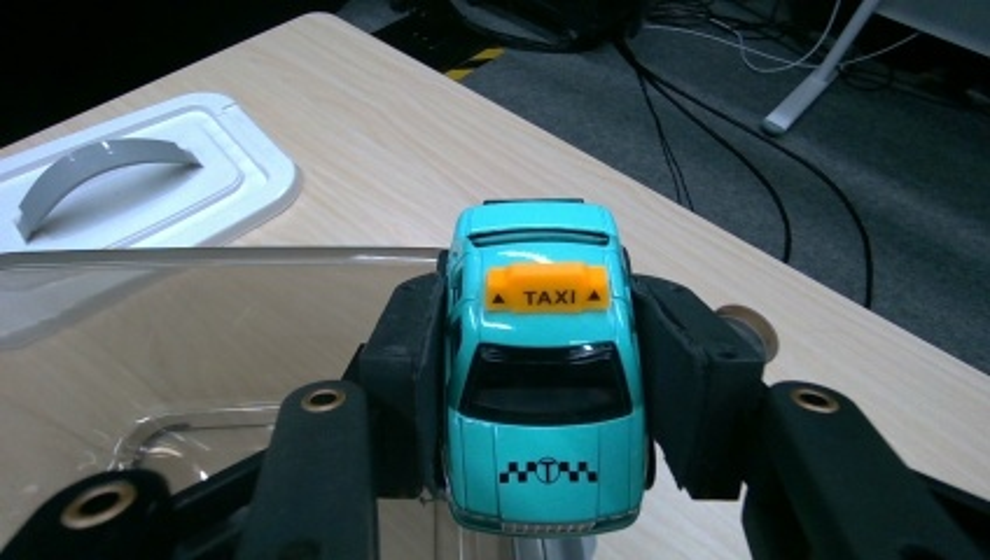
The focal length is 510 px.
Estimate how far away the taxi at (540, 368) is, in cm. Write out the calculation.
Real size ≈ 3.2 cm
Opposite edges: (447, 368), (638, 368)
Size in pixels = 638 - 447 = 191 px
Distance = focal length · real size / size in pixels = 510 · 3.2 / 191 = 8.5 cm
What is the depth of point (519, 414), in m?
0.08
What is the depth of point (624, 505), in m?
0.08
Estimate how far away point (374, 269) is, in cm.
21.8
